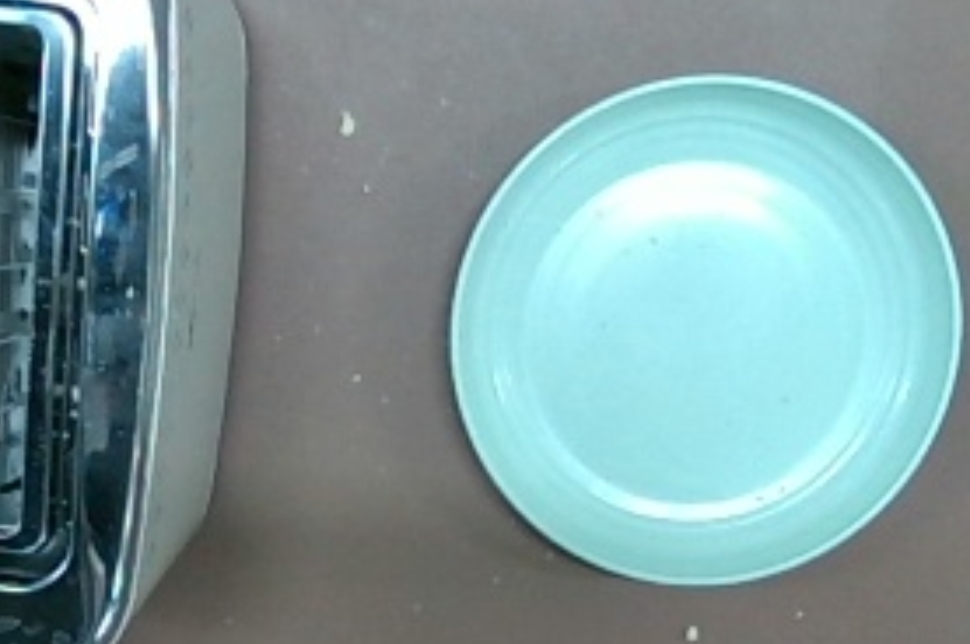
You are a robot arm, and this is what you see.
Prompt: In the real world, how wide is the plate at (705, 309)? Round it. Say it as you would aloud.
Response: Twenty centimetres

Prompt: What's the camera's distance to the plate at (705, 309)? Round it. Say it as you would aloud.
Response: Fifty-four centimetres

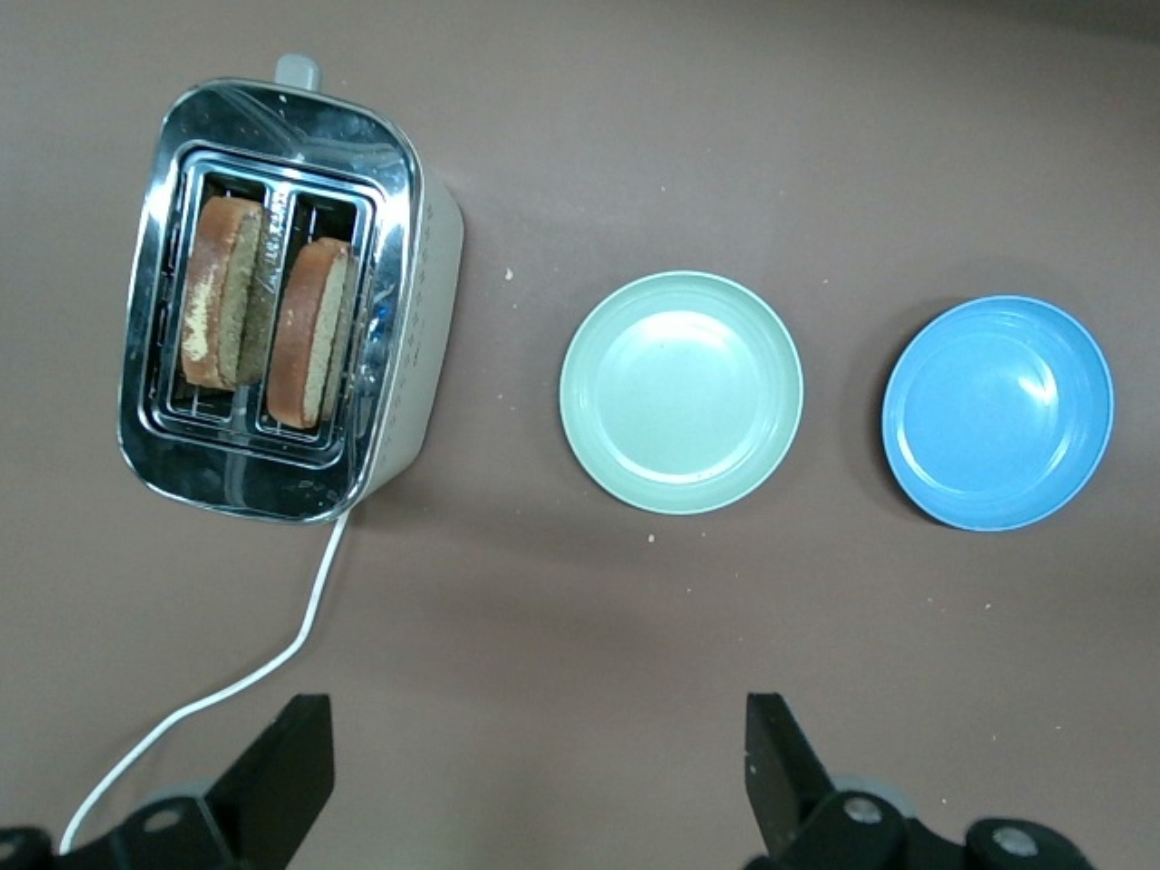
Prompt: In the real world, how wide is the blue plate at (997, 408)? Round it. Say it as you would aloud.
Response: Nineteen centimetres

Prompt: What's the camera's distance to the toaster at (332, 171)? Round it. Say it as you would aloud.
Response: Thirty-nine centimetres

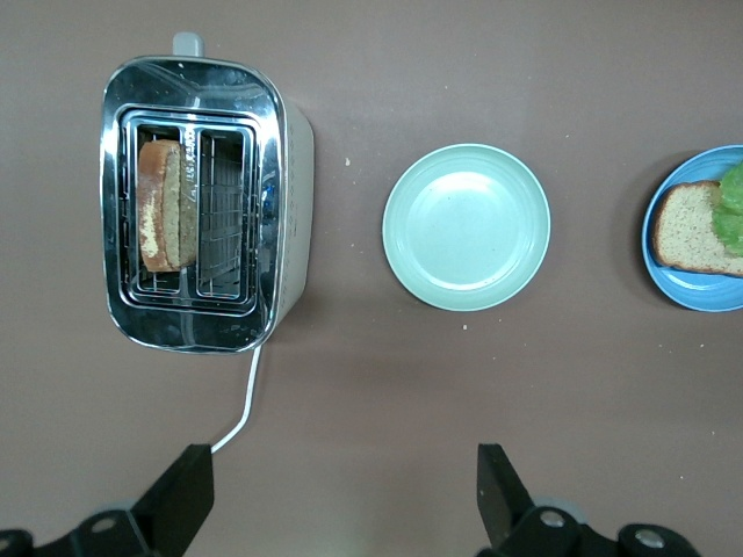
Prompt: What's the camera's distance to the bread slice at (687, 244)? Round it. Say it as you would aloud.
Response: Fifty-four centimetres

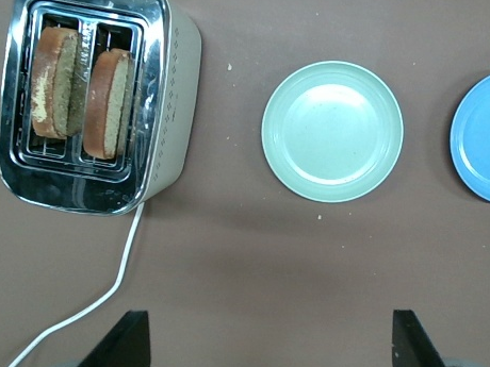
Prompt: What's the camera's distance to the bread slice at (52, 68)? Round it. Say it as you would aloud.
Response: Thirty-six centimetres

